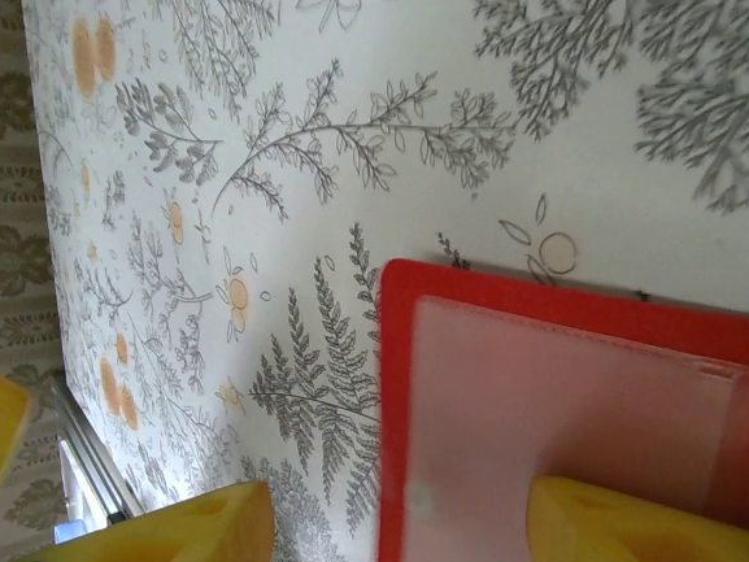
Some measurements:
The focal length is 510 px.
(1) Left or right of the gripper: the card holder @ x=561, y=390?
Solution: My answer: right.
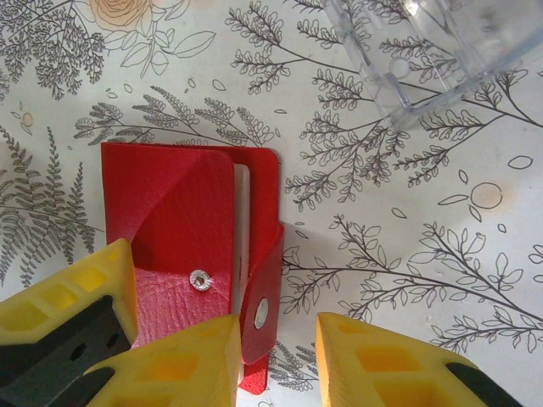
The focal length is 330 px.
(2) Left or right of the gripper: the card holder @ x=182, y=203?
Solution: My answer: left.
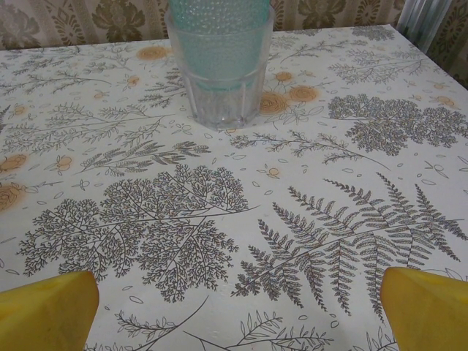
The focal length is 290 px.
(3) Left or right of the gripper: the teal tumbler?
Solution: My answer: left.
